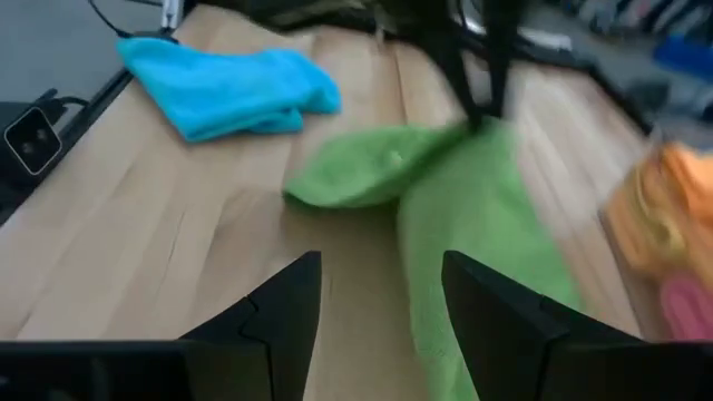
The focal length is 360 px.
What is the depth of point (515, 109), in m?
0.54
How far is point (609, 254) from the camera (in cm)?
36.6
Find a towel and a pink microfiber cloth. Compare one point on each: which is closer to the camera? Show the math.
Towel: pixel (221, 95), depth ≈ 38.4 cm
Pink microfiber cloth: pixel (686, 300), depth ≈ 27.8 cm
Comparison: 27.8 < 38.4
Closer: pink microfiber cloth
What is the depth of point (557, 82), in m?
0.65
